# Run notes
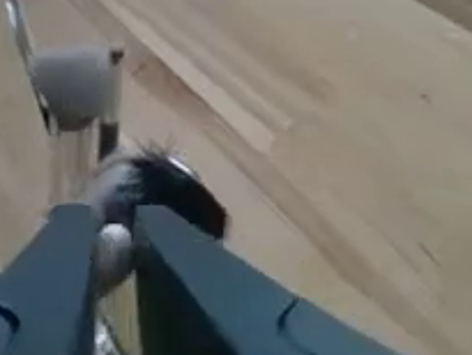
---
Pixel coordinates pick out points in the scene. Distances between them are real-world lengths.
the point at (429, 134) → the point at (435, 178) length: 0.018 m.
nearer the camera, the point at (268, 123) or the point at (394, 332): The point at (394, 332).
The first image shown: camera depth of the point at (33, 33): 0.406 m.
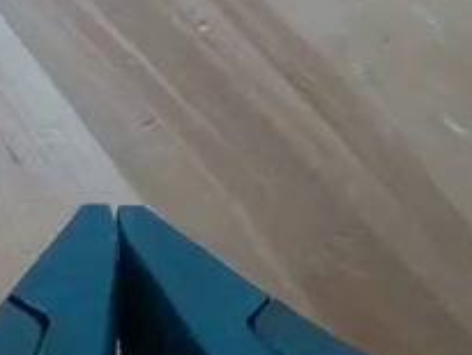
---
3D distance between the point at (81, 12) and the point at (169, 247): 0.117 m.
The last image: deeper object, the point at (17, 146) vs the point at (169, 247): The point at (17, 146).
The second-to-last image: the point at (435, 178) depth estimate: 0.283 m.
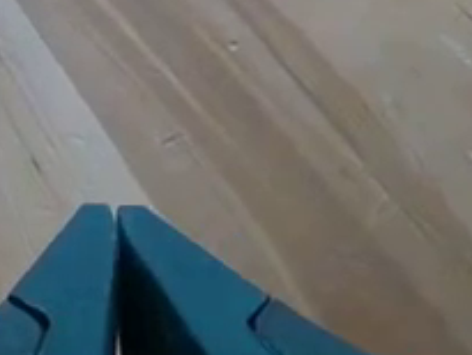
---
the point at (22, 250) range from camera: 0.189 m.
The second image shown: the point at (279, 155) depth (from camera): 0.180 m.
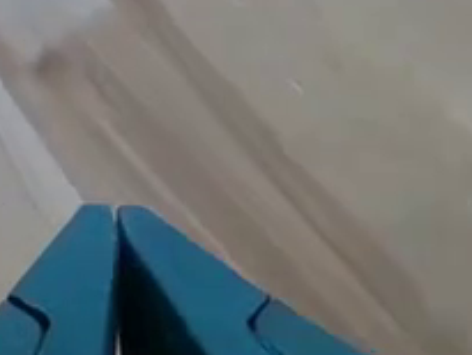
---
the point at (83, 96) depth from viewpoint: 0.225 m.
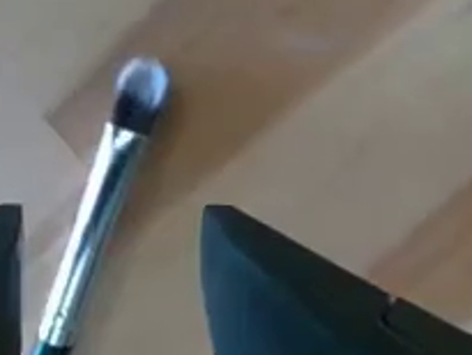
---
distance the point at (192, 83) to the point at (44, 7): 0.028 m.
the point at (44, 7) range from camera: 0.120 m.
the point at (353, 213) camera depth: 0.128 m.
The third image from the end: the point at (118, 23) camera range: 0.195 m.
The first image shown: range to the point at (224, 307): 0.077 m.
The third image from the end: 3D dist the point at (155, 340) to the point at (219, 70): 0.115 m.
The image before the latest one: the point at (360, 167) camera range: 0.206 m.
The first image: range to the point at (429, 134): 0.292 m.
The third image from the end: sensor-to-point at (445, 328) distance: 0.174 m.
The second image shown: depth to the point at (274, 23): 0.184 m.
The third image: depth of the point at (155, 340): 0.083 m.
